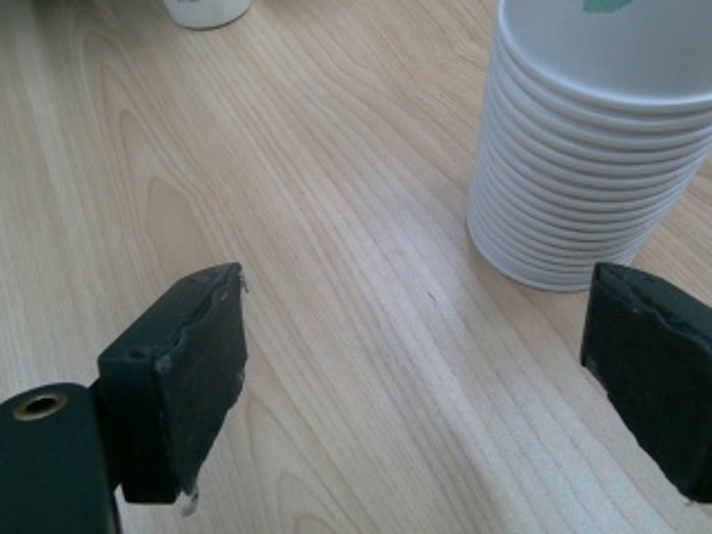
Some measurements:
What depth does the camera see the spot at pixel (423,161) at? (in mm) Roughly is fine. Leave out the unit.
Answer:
233
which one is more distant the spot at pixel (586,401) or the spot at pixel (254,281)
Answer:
spot at pixel (254,281)
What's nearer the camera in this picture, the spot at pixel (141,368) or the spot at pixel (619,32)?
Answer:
spot at pixel (141,368)
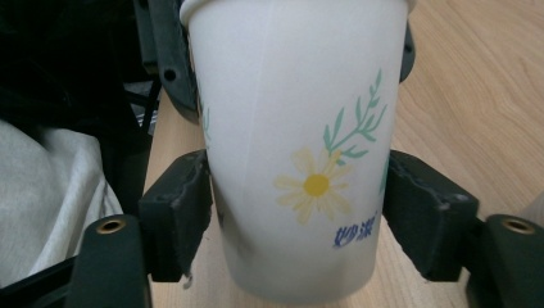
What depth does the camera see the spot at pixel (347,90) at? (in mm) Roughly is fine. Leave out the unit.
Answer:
69
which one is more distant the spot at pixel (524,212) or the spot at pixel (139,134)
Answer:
spot at pixel (139,134)
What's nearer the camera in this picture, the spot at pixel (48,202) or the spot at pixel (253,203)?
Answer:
spot at pixel (253,203)
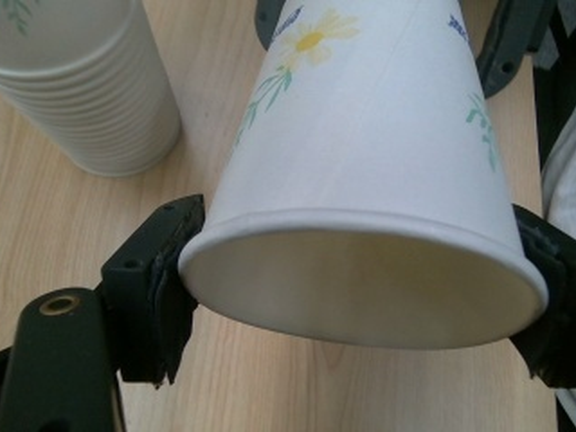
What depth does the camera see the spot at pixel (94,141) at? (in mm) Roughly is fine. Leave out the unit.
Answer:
194
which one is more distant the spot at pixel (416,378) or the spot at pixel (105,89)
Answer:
spot at pixel (416,378)
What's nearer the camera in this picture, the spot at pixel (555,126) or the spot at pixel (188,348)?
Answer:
spot at pixel (188,348)
